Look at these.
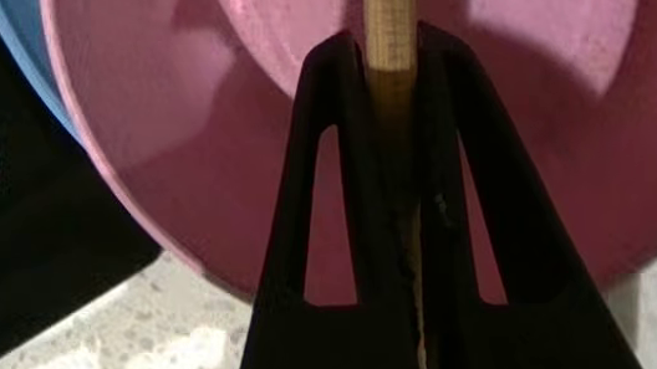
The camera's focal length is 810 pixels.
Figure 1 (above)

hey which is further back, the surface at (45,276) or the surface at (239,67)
surface at (45,276)
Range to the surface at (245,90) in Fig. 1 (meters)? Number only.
0.171
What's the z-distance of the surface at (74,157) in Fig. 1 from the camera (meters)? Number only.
0.193
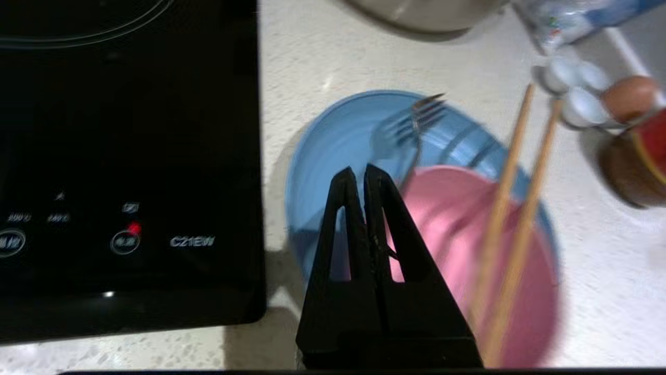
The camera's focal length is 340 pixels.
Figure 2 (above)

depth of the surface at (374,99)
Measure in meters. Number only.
0.223
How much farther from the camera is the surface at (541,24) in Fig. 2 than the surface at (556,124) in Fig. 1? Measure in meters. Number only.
0.198
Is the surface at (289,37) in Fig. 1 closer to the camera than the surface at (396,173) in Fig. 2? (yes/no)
Yes.
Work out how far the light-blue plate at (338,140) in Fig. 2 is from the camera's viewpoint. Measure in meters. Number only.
0.217
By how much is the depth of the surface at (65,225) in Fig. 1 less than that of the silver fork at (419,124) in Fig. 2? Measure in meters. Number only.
0.047
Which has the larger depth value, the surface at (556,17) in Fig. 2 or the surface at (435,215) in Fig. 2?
surface at (556,17) in Fig. 2
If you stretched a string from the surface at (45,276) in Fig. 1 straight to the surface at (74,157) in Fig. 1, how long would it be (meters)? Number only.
0.031
